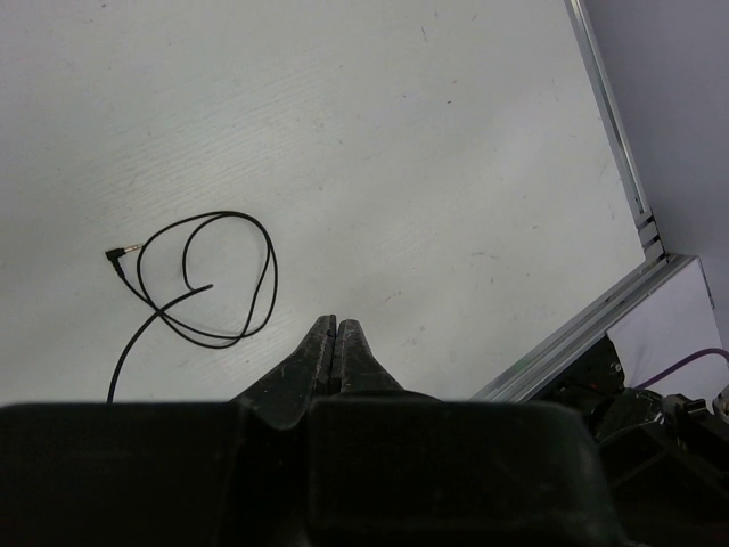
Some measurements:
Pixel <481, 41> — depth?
0.463 m
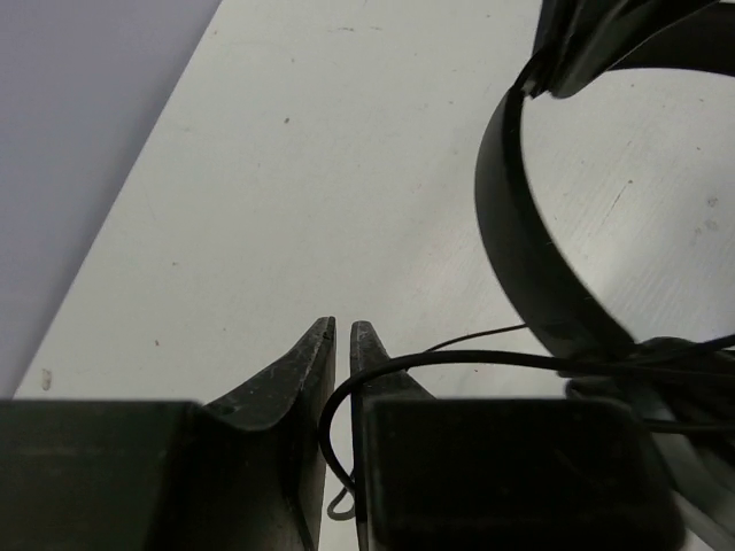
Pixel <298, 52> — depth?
0.491 m
